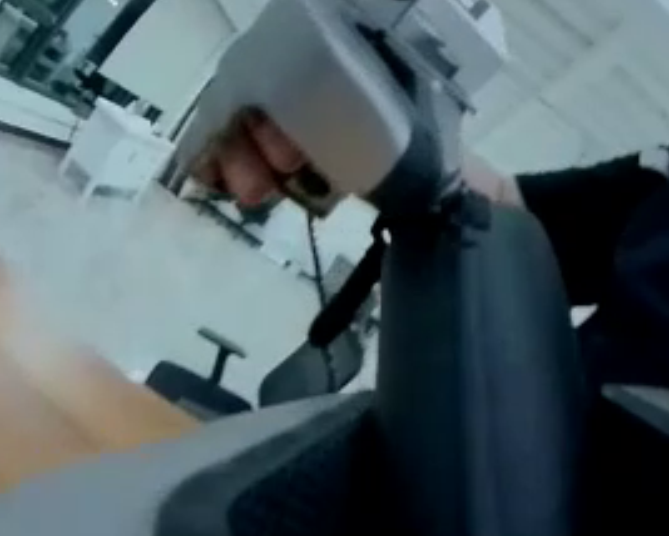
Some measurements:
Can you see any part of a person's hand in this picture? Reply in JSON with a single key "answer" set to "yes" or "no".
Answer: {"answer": "yes"}
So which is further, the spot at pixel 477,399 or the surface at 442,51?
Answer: the surface at 442,51
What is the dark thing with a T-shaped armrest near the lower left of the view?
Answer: An office chair
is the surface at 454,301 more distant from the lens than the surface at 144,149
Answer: nope
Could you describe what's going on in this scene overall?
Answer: The view is tilted and somewhat blurry, showing a bright indoor room that looks like an office or lab, with a pale floor and white furniture in the background. Someone's fingers are curled around a grey and black device in the foreground, and a dark sleeve shows on the right. Dark chair parts sit behind it, and a blurred orange-tan surface fills the lower left.
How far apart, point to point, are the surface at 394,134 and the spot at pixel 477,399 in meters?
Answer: about 0.068 m
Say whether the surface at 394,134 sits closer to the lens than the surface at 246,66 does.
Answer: yep
